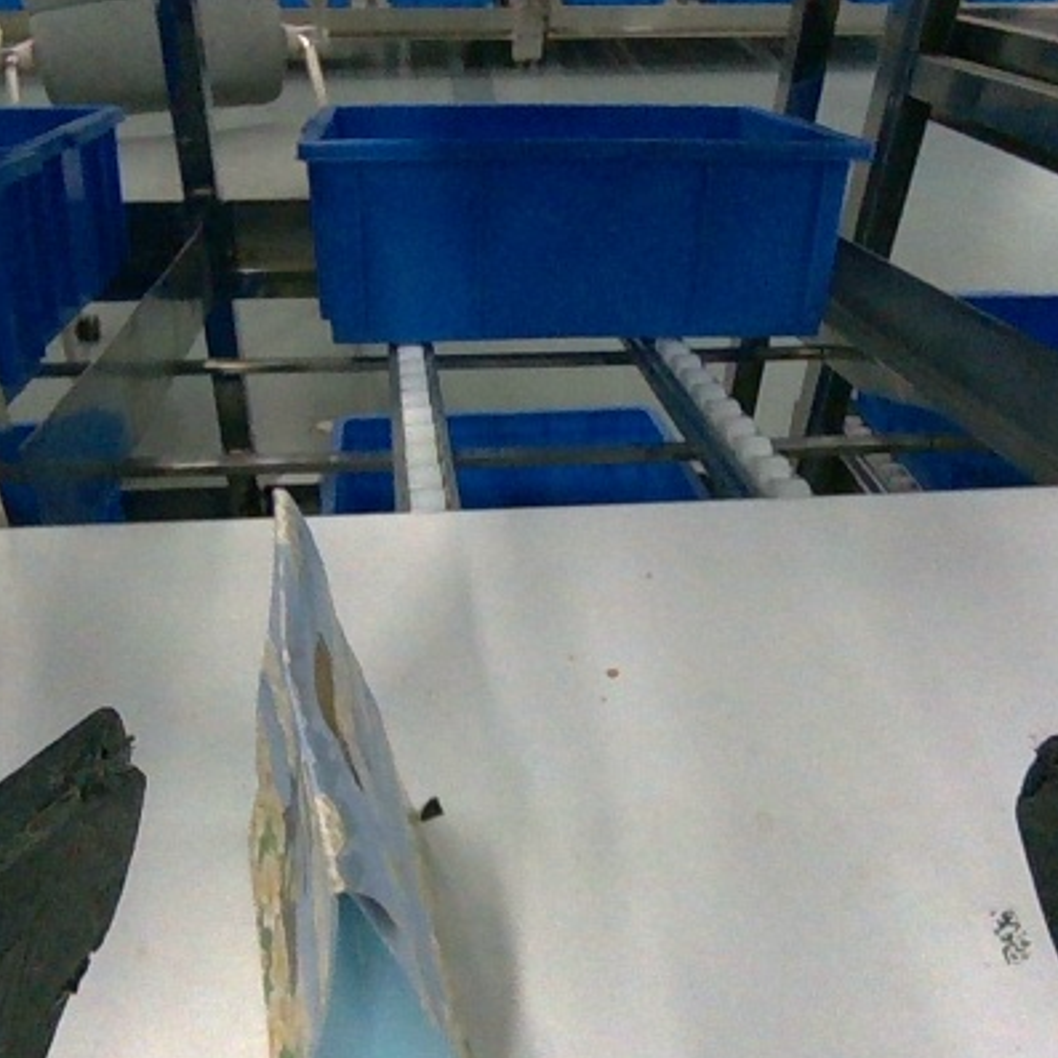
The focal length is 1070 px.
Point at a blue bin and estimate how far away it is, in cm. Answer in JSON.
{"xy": [664, 225], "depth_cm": 89.8}
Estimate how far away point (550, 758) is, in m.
0.404
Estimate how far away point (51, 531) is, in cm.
50.2
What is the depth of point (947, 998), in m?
0.331
